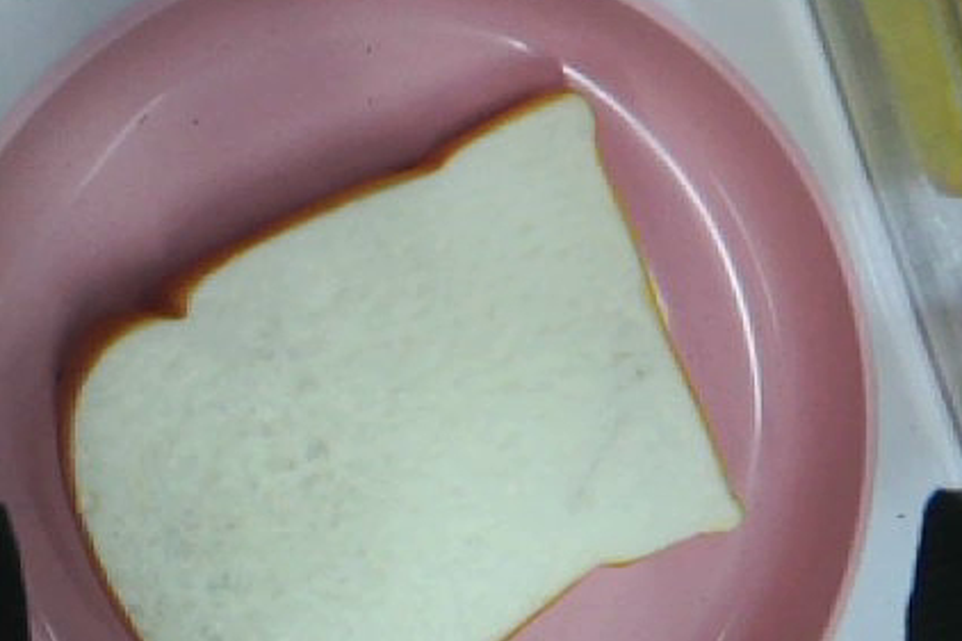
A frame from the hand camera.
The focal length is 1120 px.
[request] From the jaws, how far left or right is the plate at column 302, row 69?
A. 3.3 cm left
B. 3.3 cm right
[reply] A.
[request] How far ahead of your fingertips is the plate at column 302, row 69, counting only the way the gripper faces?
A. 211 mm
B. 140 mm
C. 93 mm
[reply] B.
